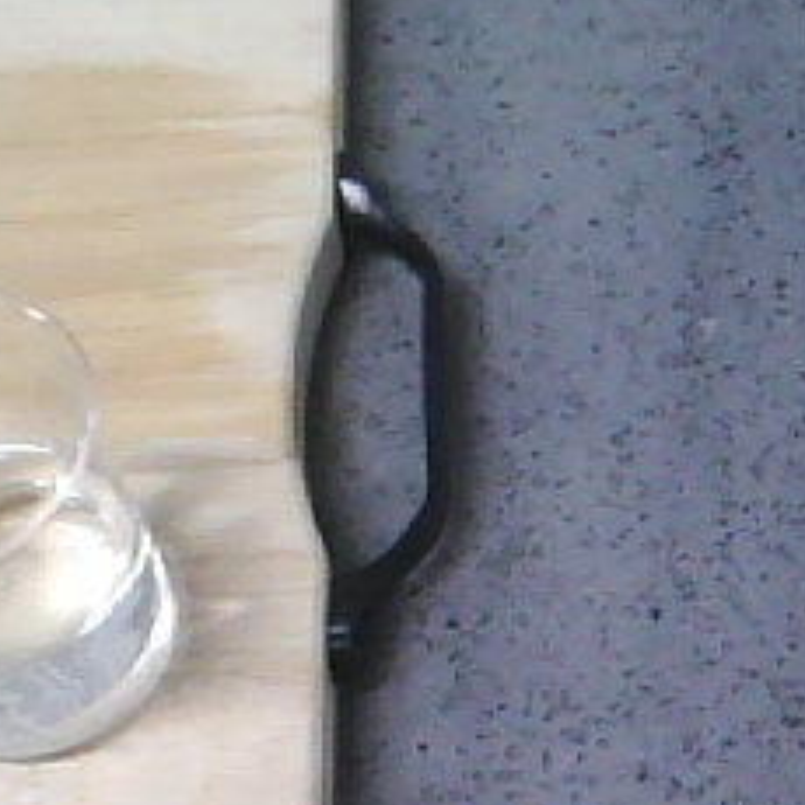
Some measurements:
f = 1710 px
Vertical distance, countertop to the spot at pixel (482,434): 0 centimetres
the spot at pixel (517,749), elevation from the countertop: 0 centimetres
